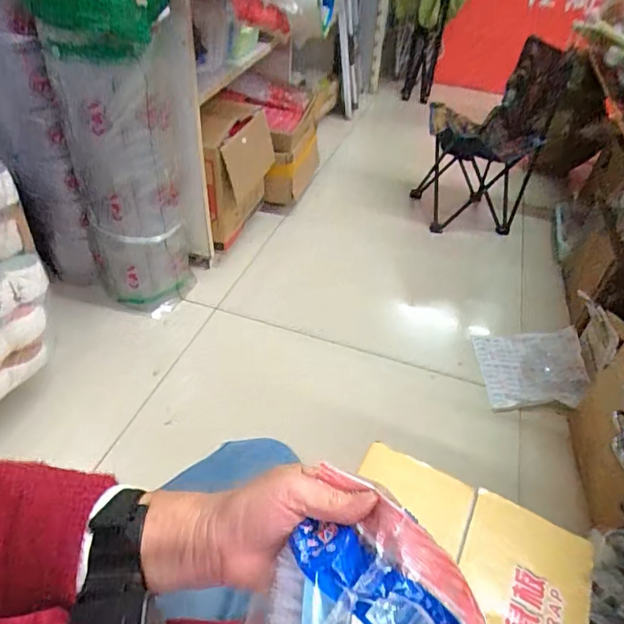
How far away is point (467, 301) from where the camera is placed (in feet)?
5.06

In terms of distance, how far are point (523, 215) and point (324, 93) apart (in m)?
1.01

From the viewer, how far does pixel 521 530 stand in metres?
0.64

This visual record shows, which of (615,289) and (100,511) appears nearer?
(100,511)

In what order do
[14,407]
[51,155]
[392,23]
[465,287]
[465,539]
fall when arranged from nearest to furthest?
[465,539] → [14,407] → [51,155] → [465,287] → [392,23]

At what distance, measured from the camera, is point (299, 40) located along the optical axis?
1714mm

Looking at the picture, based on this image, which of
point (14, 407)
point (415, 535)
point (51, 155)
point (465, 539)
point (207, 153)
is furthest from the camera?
point (207, 153)

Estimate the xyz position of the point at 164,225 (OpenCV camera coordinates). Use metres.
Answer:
(-0.369, -0.216, 1.227)

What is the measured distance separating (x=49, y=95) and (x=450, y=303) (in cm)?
121.8

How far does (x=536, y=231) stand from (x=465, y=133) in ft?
1.47

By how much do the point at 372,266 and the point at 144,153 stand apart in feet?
2.72

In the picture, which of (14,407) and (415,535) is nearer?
(415,535)

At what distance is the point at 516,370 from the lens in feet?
4.09

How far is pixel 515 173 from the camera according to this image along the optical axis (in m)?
1.68

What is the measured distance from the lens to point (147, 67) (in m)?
1.05

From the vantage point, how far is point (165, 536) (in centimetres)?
30.9

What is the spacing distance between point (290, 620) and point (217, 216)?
48.13 inches

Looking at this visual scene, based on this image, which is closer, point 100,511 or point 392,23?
point 100,511

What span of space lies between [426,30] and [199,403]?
2.13 metres

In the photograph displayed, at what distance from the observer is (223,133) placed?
4.447 feet

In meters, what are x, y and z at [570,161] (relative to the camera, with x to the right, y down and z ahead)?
(1.054, -0.615, 2.002)

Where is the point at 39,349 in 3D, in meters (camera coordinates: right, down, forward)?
(-0.559, 0.077, 1.009)

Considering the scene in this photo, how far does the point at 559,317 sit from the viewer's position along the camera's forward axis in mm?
1528
